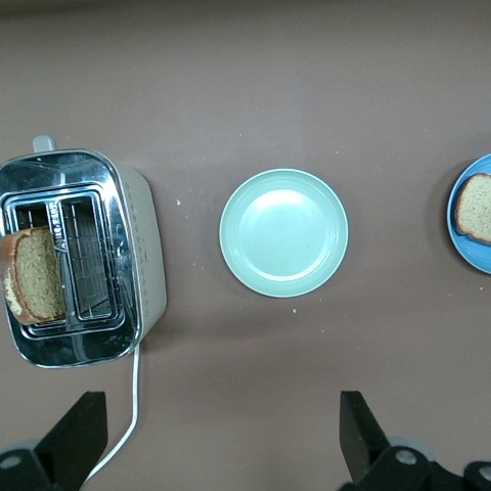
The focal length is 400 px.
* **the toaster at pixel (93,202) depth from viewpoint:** 0.44 m.
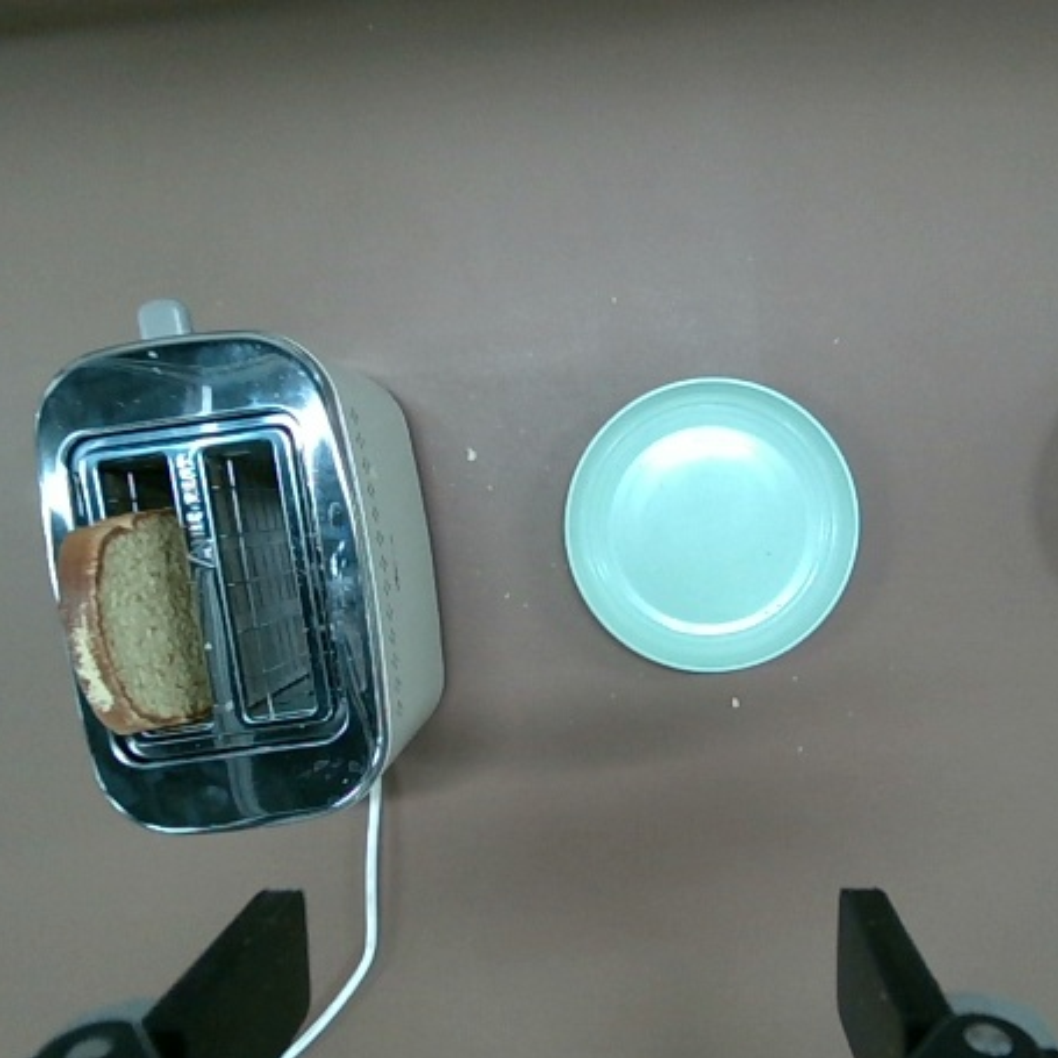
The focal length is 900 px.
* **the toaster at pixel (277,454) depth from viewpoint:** 0.44 m.
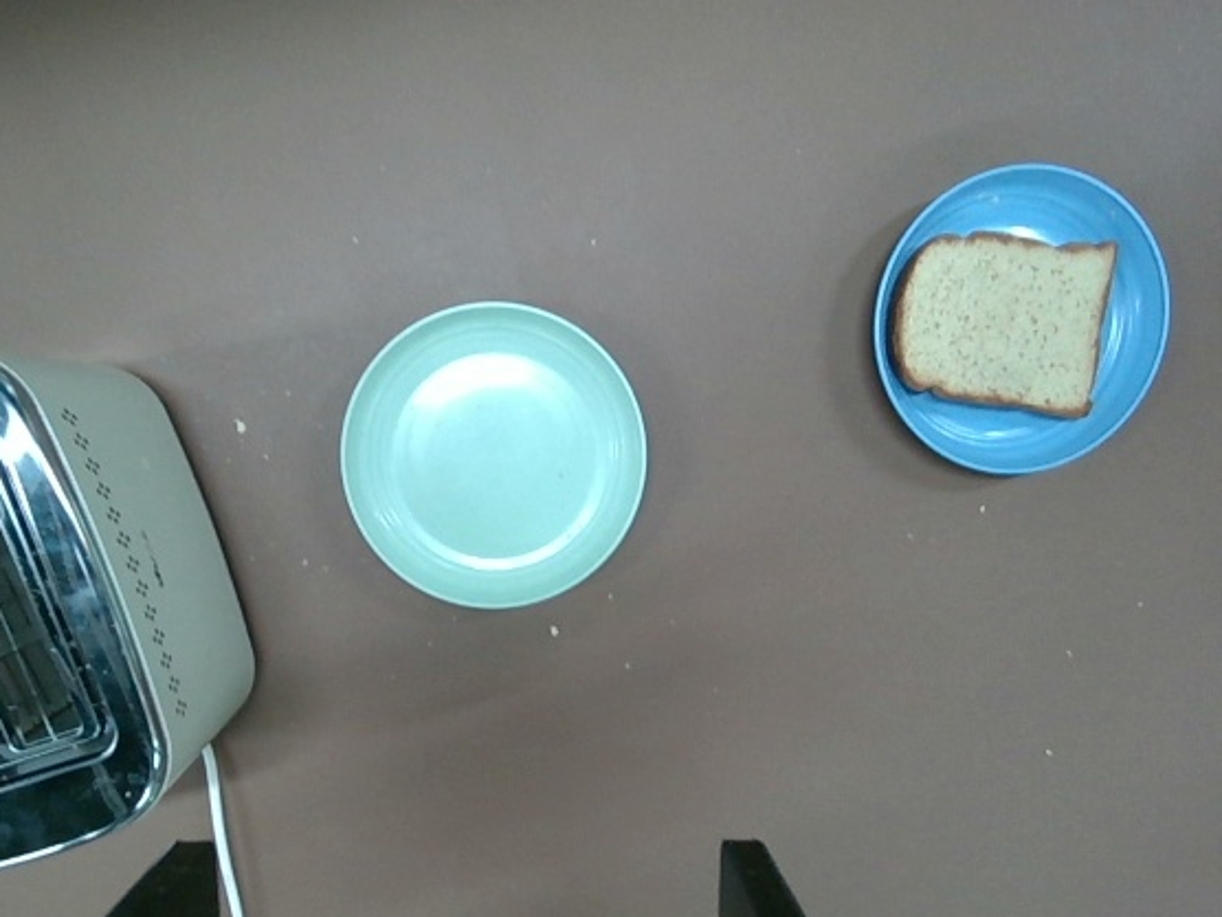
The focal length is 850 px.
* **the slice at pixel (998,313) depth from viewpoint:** 0.55 m.
